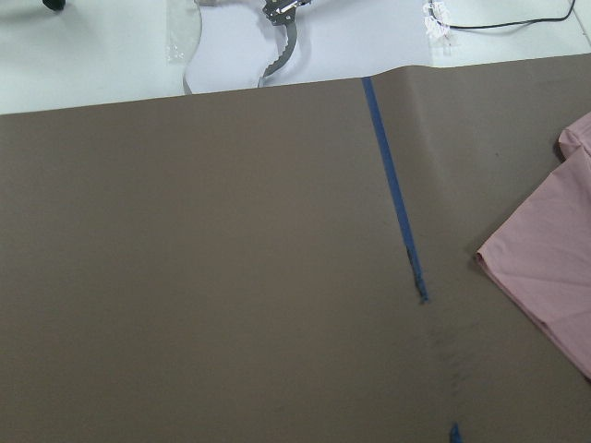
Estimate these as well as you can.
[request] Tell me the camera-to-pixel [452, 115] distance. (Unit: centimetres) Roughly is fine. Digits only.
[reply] 48
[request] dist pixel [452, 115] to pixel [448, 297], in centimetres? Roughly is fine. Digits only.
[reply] 20
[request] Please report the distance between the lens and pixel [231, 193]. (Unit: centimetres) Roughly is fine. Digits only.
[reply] 43
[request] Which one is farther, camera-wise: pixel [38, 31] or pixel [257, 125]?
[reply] pixel [38, 31]
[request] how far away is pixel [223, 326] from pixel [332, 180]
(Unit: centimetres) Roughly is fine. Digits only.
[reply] 18
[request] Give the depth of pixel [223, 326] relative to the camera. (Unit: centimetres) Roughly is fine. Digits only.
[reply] 38
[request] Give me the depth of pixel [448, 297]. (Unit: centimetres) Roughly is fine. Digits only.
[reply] 41
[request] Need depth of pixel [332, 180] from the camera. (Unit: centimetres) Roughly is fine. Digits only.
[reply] 44
